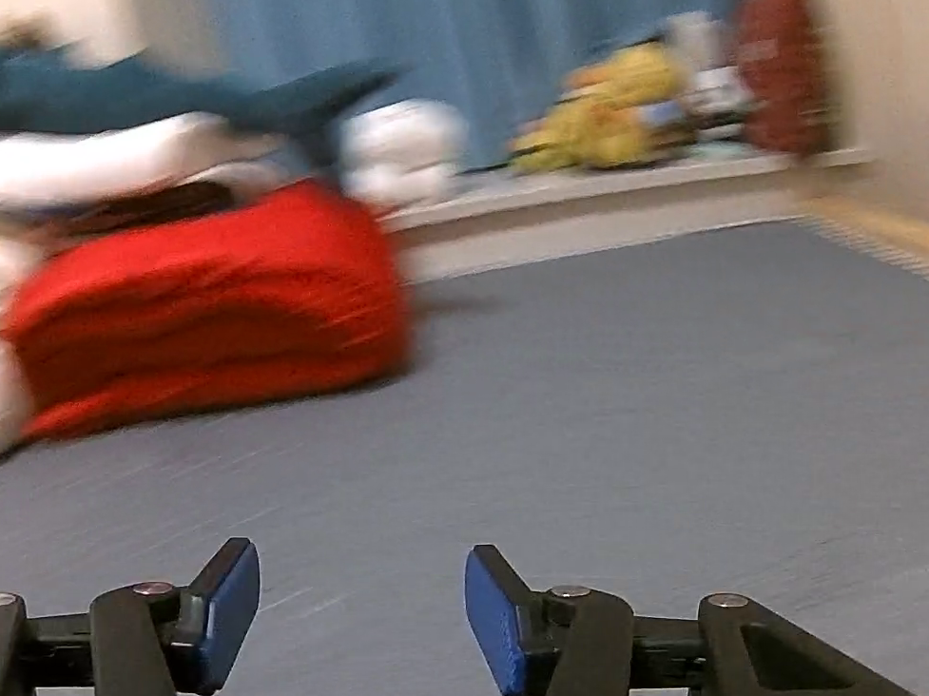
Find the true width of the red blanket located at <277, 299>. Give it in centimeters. 25.8 centimeters.
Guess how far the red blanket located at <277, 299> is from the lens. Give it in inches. 34.8 inches.
